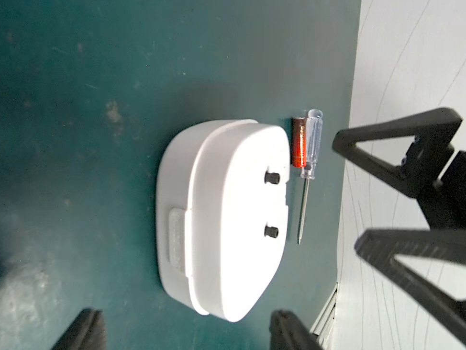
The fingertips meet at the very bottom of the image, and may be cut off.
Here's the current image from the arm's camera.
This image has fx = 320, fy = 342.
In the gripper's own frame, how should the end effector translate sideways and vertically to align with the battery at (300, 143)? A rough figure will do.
Right: 11 cm, down: 5 cm.
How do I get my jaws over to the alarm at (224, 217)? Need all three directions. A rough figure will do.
Right: 2 cm, up: 0 cm, forward: 5 cm.
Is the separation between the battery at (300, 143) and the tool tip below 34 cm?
Yes.
